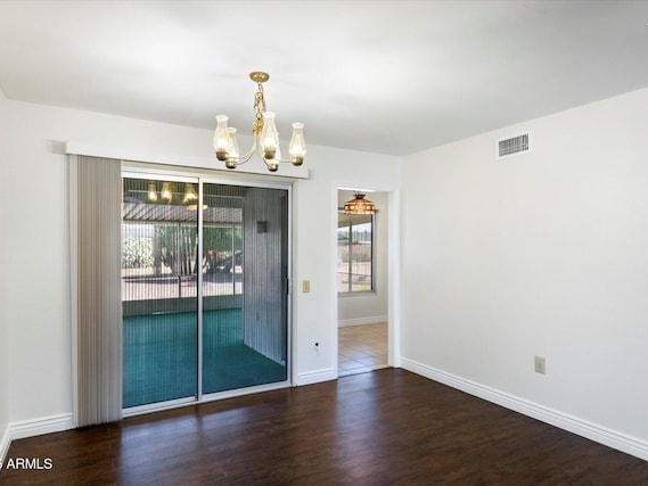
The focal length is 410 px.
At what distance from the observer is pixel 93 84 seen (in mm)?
2900

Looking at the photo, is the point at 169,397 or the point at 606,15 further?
the point at 169,397

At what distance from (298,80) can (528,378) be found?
3.15m

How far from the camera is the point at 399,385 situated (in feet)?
14.4

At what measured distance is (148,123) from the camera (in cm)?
373

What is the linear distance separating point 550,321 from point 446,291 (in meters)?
1.17

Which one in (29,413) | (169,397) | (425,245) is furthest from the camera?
(425,245)

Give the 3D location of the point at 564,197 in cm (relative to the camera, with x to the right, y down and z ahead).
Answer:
(199, -38, 334)

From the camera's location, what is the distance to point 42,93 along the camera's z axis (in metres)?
3.10

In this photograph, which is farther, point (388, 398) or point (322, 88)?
point (388, 398)

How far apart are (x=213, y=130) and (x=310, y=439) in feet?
9.50

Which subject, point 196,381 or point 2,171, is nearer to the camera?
point 2,171

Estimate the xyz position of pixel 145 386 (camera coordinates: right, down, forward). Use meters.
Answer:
(-1.62, 1.30, 3.77)

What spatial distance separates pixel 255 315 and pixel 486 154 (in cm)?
285

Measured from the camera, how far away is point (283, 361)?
4.46 m

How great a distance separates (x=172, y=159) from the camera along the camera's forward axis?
375 cm

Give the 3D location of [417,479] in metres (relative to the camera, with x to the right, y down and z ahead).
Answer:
(0.60, 1.51, 2.60)

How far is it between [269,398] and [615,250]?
3.25 meters

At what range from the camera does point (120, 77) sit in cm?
277

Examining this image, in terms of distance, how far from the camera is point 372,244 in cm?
800

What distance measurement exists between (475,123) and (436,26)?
1808 millimetres

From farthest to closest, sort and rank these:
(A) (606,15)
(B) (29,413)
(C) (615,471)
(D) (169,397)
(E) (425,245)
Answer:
(E) (425,245) → (D) (169,397) → (B) (29,413) → (C) (615,471) → (A) (606,15)

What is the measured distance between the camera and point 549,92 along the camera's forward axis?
2.95 metres
